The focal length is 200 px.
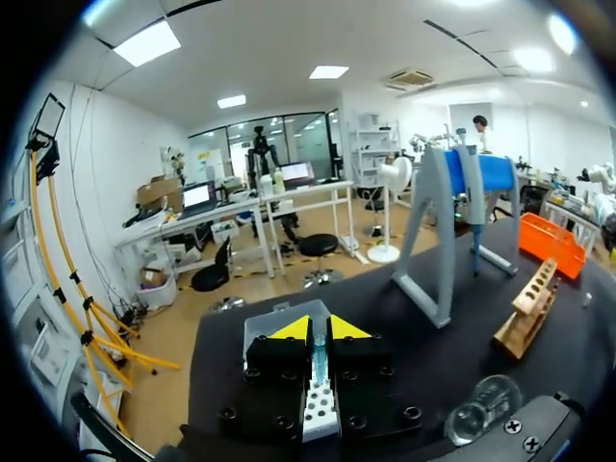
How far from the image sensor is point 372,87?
3.68 metres

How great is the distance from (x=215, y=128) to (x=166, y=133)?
5.777 ft

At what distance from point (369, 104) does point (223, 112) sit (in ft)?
12.01

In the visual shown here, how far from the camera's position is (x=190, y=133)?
168.53 inches

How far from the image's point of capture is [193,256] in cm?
226.2

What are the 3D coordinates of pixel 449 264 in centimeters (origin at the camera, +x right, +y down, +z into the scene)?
(19.3, 3.4, 25.3)

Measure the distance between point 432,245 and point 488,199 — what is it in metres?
1.50

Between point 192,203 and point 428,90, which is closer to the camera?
point 192,203

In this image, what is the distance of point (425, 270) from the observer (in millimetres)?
424

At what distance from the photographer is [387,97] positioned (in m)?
4.05

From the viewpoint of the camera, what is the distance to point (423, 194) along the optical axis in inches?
10.95

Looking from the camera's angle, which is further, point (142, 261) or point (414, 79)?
point (414, 79)

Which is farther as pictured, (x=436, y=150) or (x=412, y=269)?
(x=412, y=269)

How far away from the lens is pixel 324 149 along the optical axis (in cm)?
561.3

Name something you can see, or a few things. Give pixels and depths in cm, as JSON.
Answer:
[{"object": "white tip box", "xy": [319, 409], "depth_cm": 14.6}]

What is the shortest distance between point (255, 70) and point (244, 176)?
303.6 centimetres

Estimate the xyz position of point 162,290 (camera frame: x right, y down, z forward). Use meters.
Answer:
(-1.448, 0.457, 1.458)

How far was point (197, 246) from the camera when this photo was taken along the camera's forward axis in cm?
255.4
